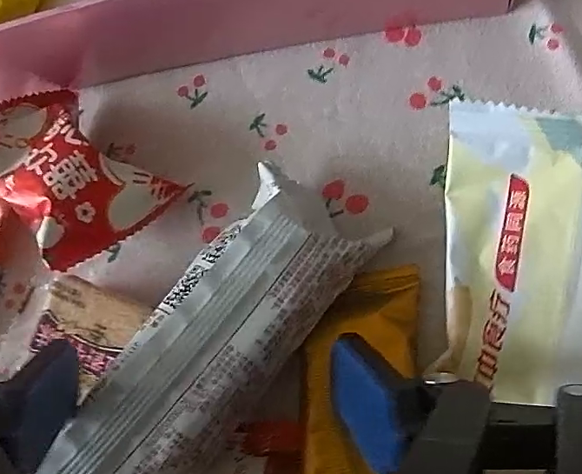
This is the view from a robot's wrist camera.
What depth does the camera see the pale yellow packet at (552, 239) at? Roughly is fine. 15 centimeters
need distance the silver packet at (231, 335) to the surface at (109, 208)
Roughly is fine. 6 centimeters
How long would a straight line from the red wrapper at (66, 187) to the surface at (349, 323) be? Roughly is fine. 9 centimeters
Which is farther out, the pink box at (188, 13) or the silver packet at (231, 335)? The pink box
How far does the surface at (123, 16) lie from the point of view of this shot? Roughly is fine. 19 centimeters
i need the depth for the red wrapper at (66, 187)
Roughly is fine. 18 centimeters
